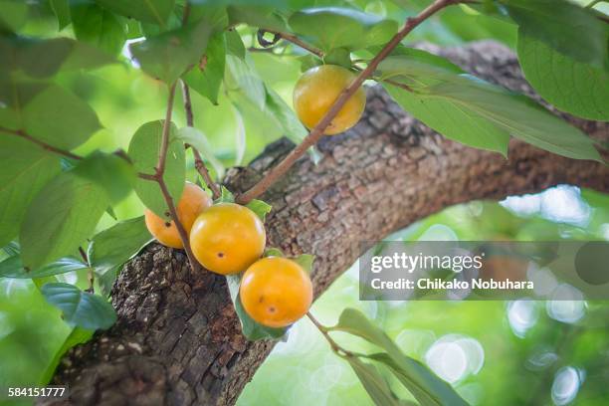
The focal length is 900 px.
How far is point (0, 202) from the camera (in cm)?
71.2
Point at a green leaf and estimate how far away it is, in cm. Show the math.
Position in the image: (477, 109)
Edges: (379, 68), (598, 155)
Apparent span = sqrt((598 - 379)^2 + (155 - 68)^2) = 236 px
Physical span: about 19.0 cm
Depth = focal length * physical span / apparent span = 900 * 19.0 / 236 = 72.5 cm
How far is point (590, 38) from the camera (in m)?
0.648
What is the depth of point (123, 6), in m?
0.696
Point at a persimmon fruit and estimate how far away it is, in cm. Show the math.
Position in the image: (276, 292)
Edges: (241, 284), (311, 300)
Apparent span = sqrt((311 - 241)^2 + (300 - 284)^2) = 72 px
Physical span: about 5.5 cm
Depth = focal length * physical span / apparent span = 900 * 5.5 / 72 = 68.8 cm
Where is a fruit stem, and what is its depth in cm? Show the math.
Position in the image: (195, 150)
Edges: (182, 81), (214, 199)
Apparent span = sqrt((214 - 182)^2 + (199 - 81)^2) = 122 px
Physical span: about 11.3 cm
Depth = focal length * physical span / apparent span = 900 * 11.3 / 122 = 83.4 cm
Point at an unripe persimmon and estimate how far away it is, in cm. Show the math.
Position in the image: (227, 238)
Edges: (190, 245), (264, 232)
Apparent span = sqrt((264 - 190)^2 + (245 - 232)^2) = 75 px
Physical span: about 5.8 cm
Depth = focal length * physical span / apparent span = 900 * 5.8 / 75 = 69.6 cm
